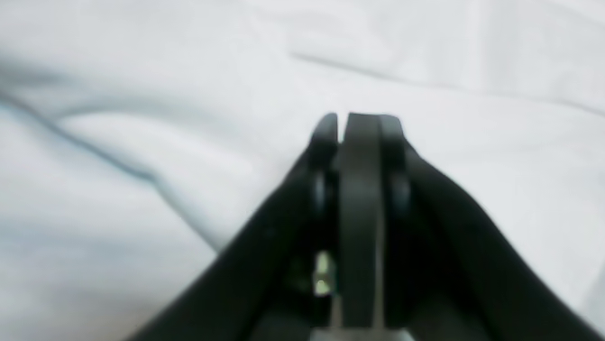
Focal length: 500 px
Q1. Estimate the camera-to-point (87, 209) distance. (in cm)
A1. 14.0

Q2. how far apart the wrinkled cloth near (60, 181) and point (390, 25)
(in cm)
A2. 10.8

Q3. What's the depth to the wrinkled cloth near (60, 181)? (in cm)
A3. 14.2

